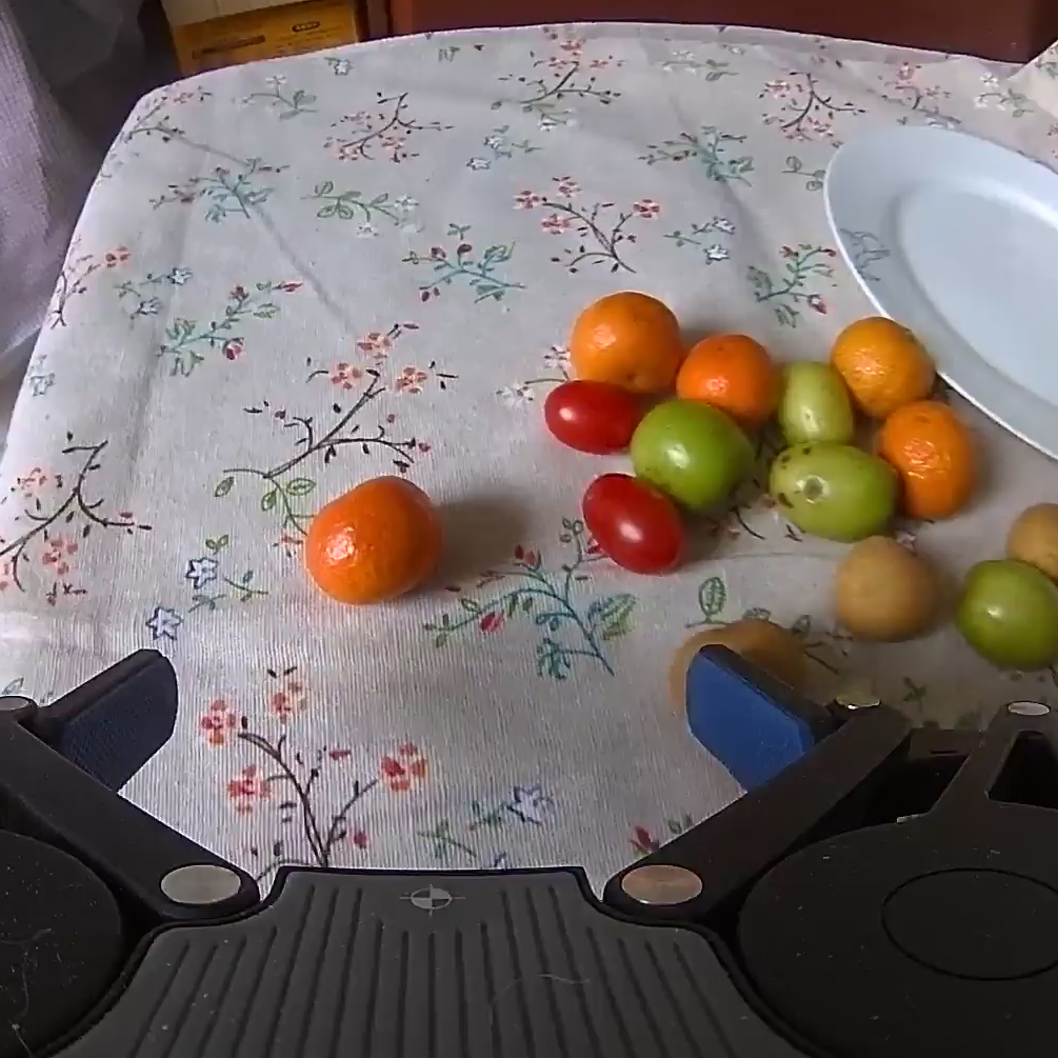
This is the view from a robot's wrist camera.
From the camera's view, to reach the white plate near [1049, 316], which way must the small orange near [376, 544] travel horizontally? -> right
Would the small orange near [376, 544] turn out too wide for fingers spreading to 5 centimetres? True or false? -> false
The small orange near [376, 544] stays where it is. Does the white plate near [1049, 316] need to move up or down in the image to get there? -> down
